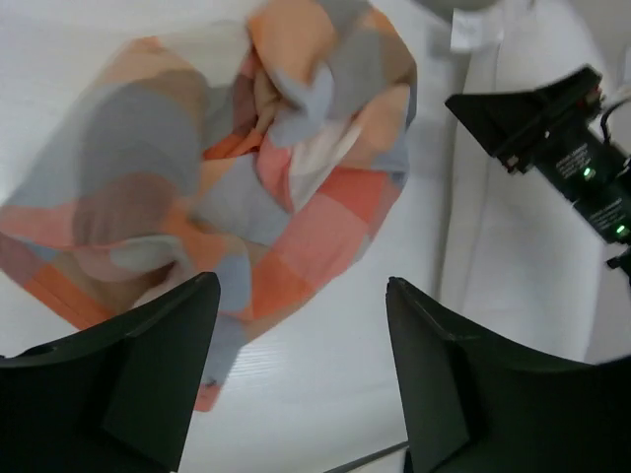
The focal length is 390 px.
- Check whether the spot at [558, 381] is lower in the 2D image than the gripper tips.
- yes
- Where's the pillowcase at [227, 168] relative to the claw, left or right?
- left
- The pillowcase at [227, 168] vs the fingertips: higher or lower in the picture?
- higher
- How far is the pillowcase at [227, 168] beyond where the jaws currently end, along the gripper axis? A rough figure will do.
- about 227 mm
